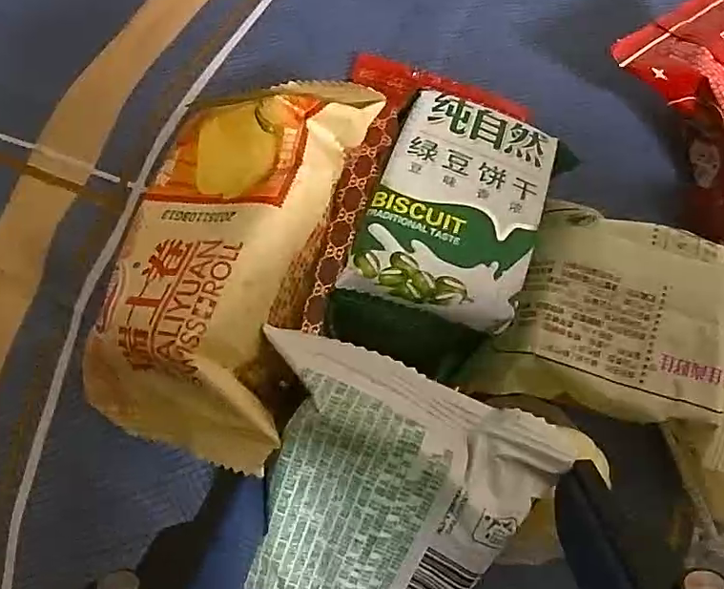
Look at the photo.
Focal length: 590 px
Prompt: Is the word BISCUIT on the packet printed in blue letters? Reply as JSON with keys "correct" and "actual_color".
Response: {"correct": false, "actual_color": "yellow"}

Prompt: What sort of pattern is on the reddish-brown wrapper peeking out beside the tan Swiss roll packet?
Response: It has a repeating pattern of linked hexagon-like shapes.

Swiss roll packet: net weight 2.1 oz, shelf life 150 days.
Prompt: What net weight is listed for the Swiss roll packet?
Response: 2.1 oz

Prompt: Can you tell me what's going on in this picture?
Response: Several wrapped snack packets lie in a loose pile on a dark blue patterned cloth, with dark gripper fingers reaching in from the bottom.

Prompt: Point (49, 280) vs point (521, 496), which is nearer the lens? Format: JSON
Response: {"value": "point (521, 496)"}

